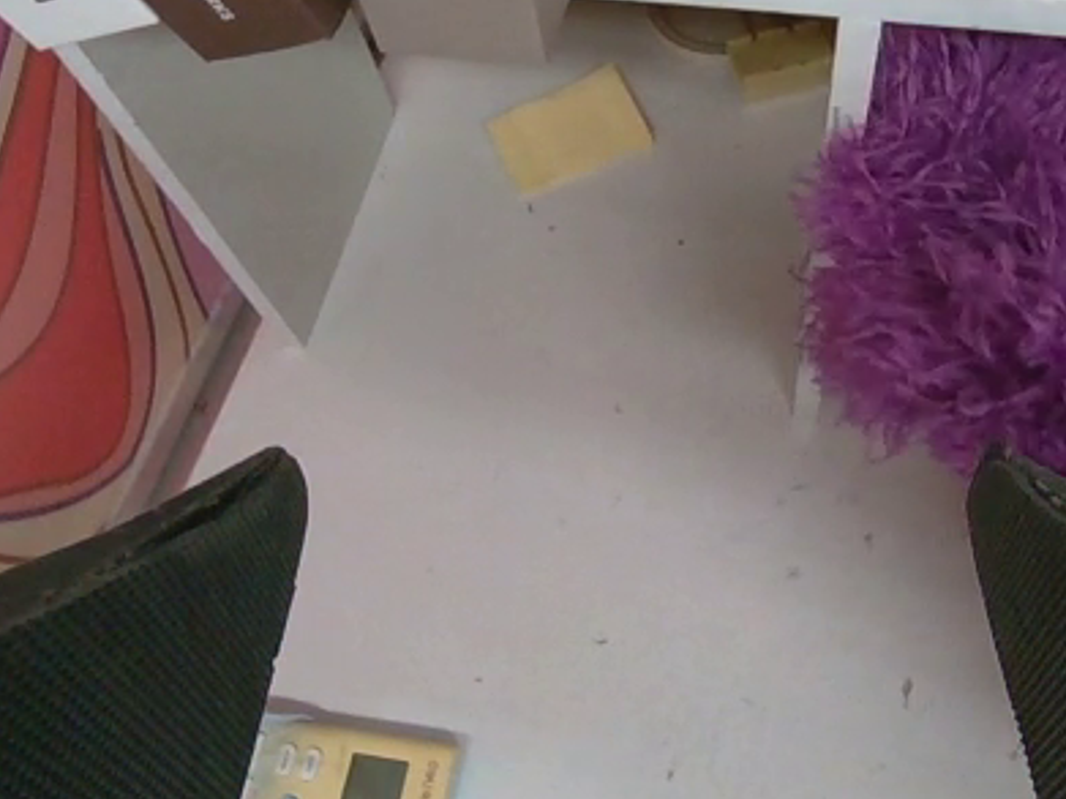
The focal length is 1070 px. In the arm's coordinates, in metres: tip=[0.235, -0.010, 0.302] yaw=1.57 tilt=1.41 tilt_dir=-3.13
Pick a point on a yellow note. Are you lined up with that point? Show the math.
Yellow note: pixel (587, 126)
Spot straight below the gripper: (696, 786)
Gap right in the image ≈ -0.049 m
Gap up in the image ≈ 0.321 m
Image right, in the arm's axes = (cos(yaw), sin(yaw)) = (cos(1.57), sin(1.57)) = (0.001, 1.000)
Image up, in the arm's axes = (-sin(yaw), cos(yaw)) = (-1.000, 0.001)
Move = gap right · image right + gap up · image up = -0.049 · (0.001, 1.000) + 0.321 · (-1.000, 0.001) = (-0.321, -0.049) m
New position = tip + move = (0.235, -0.010) + (-0.321, -0.049) = (-0.086, -0.059) m
Length of the move = √((-0.321)² + (-0.049)²) = 0.325 m
Lined up (within 0.02 m)? 0.325 ≥ 0.02, so no
